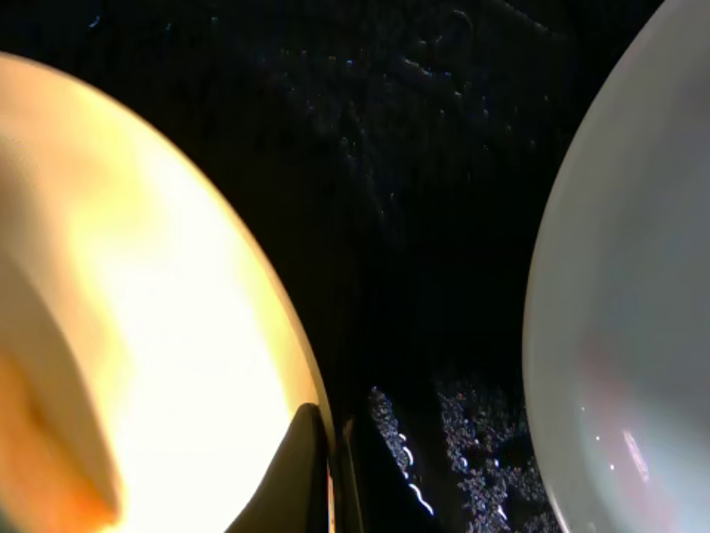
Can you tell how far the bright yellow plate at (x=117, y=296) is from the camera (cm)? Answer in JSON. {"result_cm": 11.4}
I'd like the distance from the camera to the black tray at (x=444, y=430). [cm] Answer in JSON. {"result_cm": 10.9}
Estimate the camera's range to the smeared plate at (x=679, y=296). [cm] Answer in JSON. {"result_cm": 10.1}
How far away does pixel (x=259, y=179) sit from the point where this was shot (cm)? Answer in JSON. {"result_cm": 10.9}
